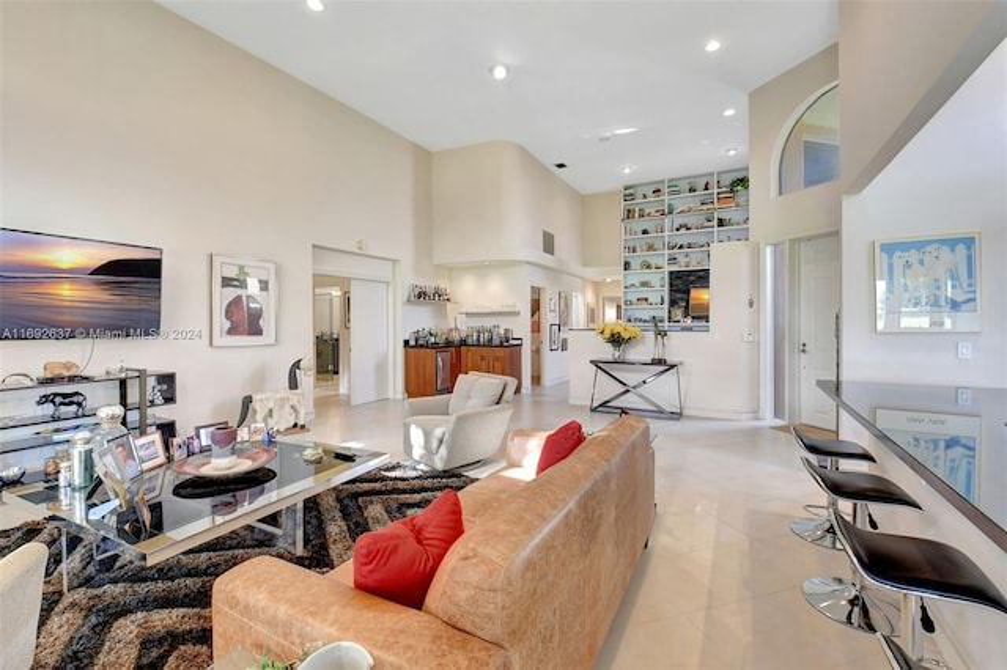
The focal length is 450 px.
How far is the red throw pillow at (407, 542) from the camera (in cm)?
116.5
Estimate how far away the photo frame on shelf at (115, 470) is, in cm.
225.4
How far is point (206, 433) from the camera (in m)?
2.994
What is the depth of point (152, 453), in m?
2.615
